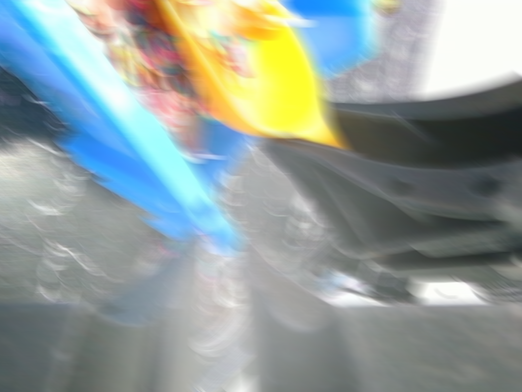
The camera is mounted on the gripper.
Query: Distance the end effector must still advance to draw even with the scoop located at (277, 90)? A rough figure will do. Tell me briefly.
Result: About 9 centimetres along the axis.
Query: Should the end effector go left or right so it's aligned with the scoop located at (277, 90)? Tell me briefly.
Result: It's right for the scoop located at (277, 90).
